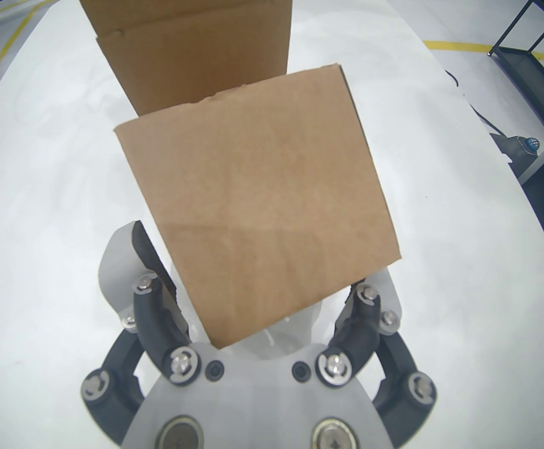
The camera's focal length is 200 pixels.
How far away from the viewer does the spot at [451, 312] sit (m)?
Roughly 0.140 m from the viewpoint.

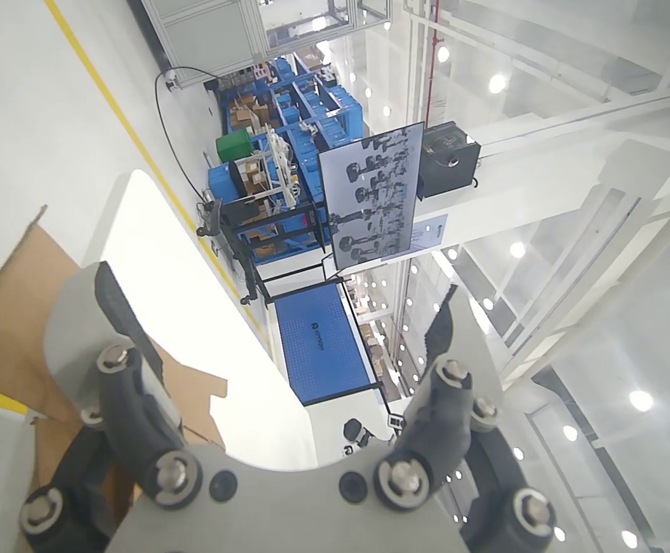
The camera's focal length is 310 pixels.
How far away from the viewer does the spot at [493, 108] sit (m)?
Roughly 4.896 m from the viewpoint.

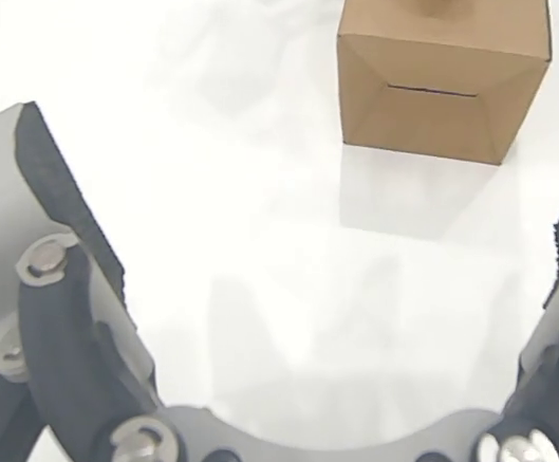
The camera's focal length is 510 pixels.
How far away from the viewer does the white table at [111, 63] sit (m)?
Roughly 0.297 m from the viewpoint.

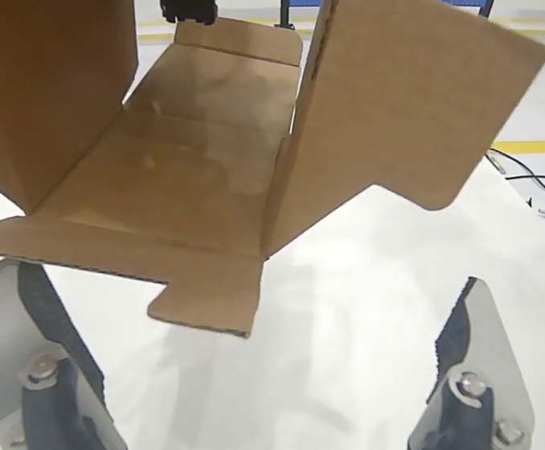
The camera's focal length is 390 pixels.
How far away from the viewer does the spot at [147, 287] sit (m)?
Roughly 0.287 m from the viewpoint.

